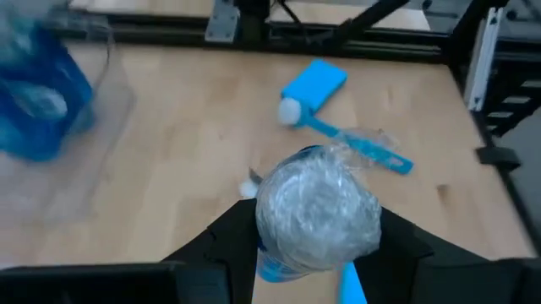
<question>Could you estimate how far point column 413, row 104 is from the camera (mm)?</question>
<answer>445 mm</answer>
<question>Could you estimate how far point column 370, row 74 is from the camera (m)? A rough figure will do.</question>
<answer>0.48 m</answer>
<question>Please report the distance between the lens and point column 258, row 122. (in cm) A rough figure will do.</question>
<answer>41 cm</answer>
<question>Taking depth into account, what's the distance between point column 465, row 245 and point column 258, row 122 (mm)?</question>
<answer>308 mm</answer>
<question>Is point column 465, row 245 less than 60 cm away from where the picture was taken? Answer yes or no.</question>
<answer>Yes</answer>
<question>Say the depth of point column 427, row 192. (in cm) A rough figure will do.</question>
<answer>36 cm</answer>
